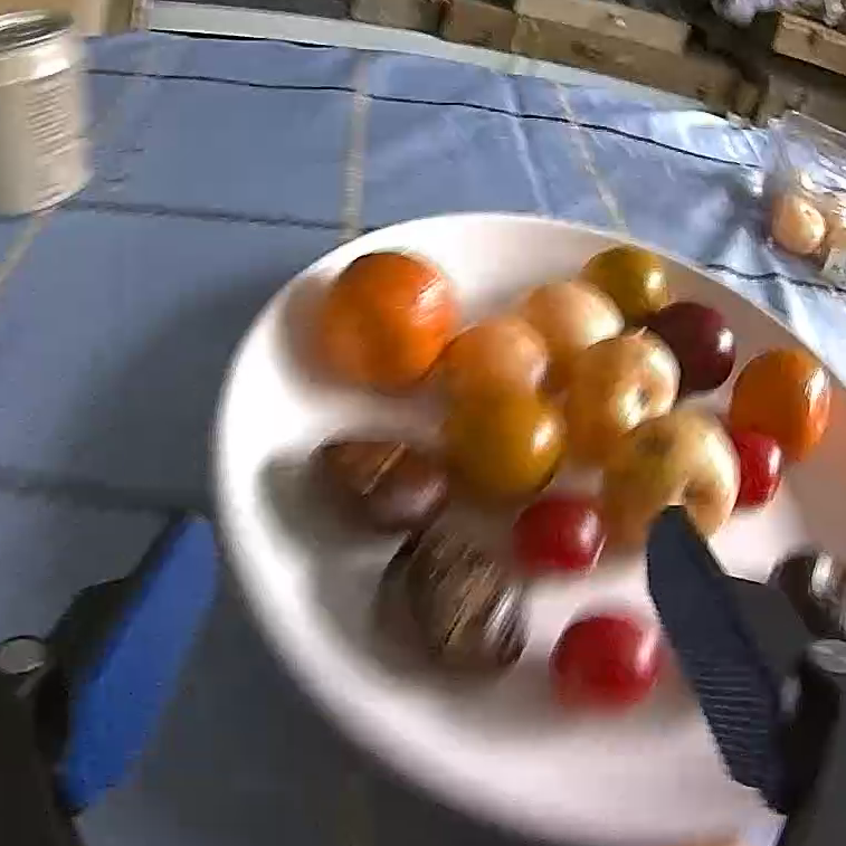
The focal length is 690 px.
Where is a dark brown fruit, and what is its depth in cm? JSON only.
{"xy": [387, 485], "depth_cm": 18.3}
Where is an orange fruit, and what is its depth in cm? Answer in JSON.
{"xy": [387, 319], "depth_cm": 22.2}
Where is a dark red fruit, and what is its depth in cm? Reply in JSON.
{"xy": [692, 329], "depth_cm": 26.3}
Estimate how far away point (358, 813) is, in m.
0.146
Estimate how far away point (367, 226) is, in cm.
33.8
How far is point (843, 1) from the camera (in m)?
1.058
